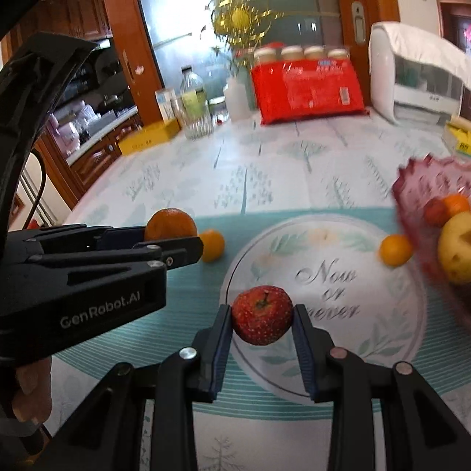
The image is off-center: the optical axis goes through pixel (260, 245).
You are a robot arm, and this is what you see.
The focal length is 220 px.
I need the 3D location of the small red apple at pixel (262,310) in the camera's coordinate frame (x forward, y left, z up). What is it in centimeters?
(10.2, 0.0, -2.7)

